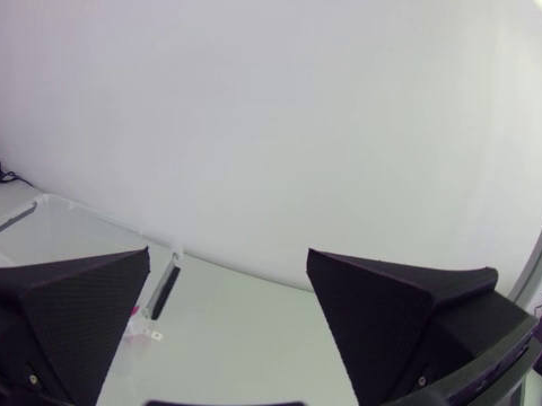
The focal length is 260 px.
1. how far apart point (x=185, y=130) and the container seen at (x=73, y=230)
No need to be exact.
around 0.32 m
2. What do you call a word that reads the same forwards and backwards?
It is called a palindrome.
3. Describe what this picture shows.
Two dark gripper fingers reach over a pale surface beside a white wall, with a clear plastic container and a slim item with a black part on the left.
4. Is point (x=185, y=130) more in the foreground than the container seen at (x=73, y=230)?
nope
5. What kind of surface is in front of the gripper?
A plain, pale tabletop against a white wall
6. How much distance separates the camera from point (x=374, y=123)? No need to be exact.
around 0.50 m
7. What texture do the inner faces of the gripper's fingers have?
They have a fine, ribbed or grid-like texture.
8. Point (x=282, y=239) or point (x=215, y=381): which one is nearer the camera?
point (x=215, y=381)
